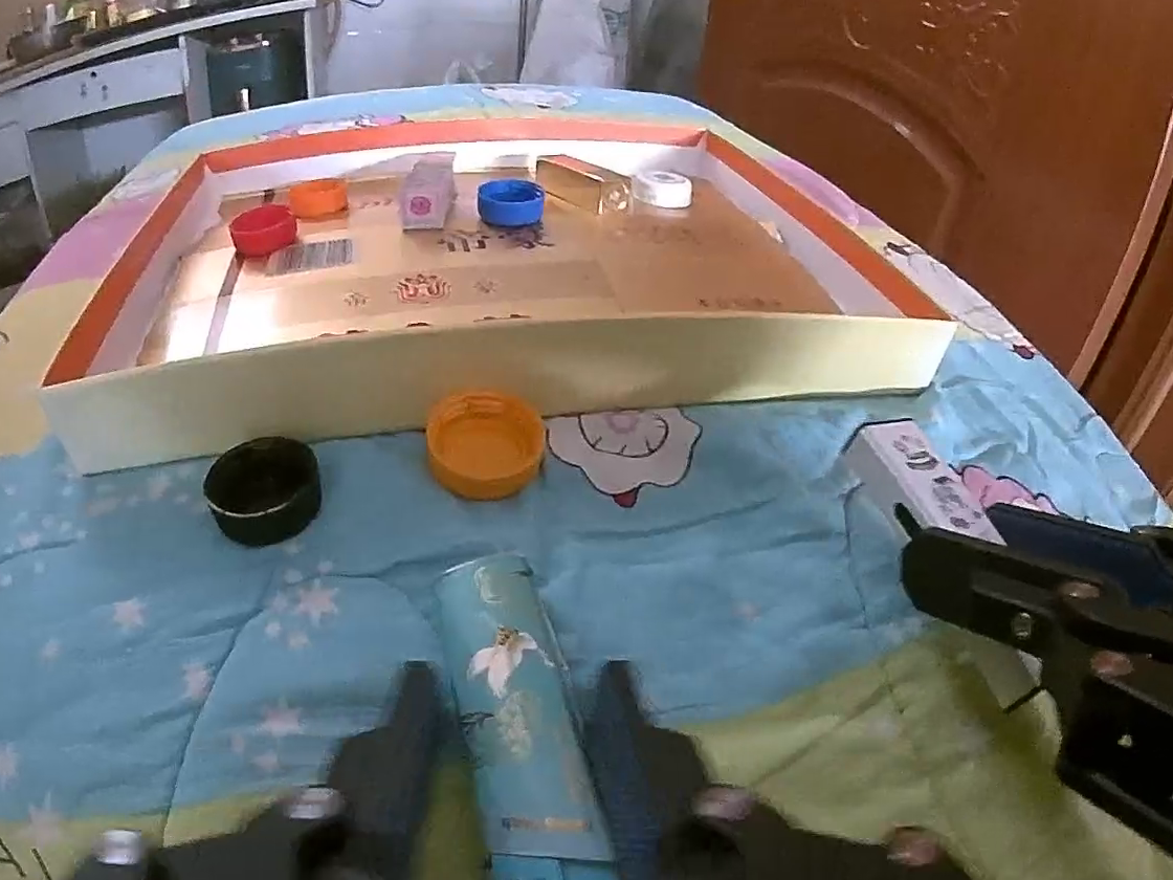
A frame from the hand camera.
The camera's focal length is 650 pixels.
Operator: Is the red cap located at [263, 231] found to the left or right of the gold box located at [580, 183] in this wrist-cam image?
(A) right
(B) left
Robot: (B) left
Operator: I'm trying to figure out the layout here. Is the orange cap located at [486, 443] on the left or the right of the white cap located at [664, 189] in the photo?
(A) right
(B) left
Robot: (B) left
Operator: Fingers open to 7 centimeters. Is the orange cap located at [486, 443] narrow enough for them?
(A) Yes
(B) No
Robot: (A) Yes
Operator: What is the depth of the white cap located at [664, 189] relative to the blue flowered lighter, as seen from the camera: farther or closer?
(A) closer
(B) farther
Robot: (B) farther
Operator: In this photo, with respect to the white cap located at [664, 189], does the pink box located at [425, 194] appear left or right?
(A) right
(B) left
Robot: (B) left
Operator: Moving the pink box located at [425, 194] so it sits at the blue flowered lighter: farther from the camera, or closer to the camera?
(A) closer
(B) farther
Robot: (A) closer
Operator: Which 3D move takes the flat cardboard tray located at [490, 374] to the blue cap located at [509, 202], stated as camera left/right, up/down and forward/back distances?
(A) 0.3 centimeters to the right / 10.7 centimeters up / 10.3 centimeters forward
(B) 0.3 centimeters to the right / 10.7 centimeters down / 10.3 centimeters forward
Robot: (A) 0.3 centimeters to the right / 10.7 centimeters up / 10.3 centimeters forward
